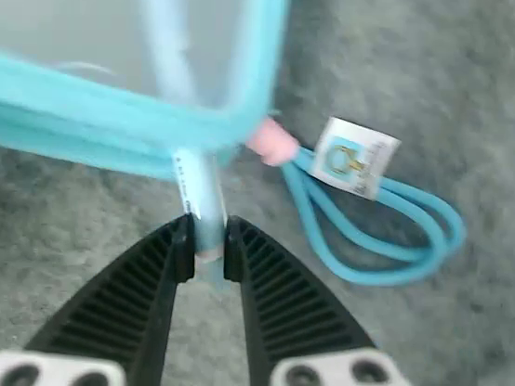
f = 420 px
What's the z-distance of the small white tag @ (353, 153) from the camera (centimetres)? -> 18.4 centimetres
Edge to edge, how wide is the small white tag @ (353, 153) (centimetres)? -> 3.2 centimetres
